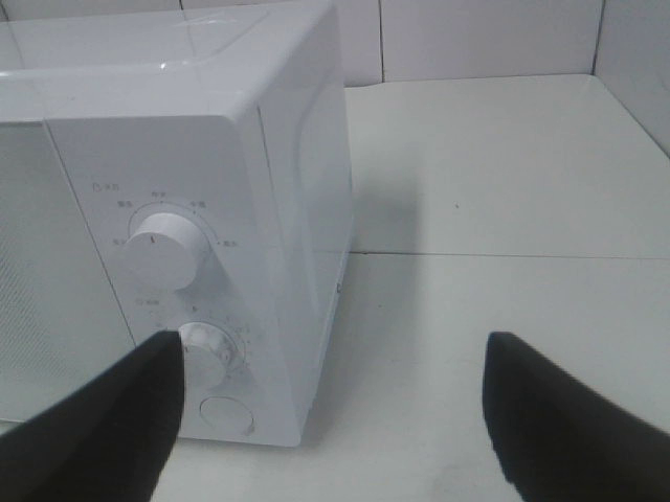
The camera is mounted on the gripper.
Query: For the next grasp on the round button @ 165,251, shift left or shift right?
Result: left
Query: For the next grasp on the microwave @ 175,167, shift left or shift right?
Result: left
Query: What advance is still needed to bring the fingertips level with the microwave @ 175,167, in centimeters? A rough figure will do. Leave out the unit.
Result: 14
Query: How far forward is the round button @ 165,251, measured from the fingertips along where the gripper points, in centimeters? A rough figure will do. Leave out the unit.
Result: 13
